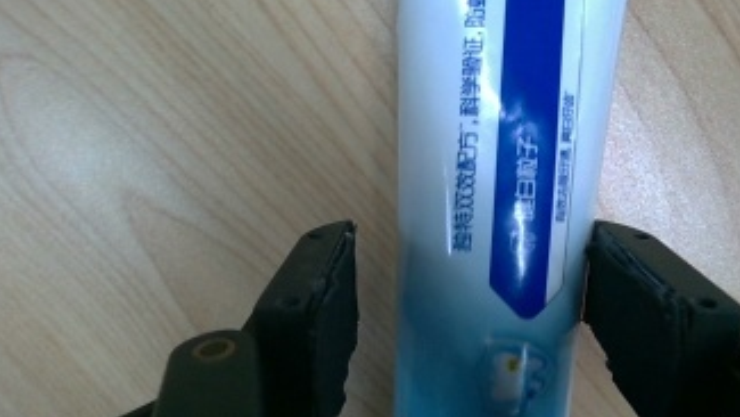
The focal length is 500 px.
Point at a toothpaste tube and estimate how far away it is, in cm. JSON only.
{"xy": [495, 185], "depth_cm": 7.8}
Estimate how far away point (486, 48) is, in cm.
7.4
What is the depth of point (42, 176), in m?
0.12
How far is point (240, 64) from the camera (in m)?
0.12
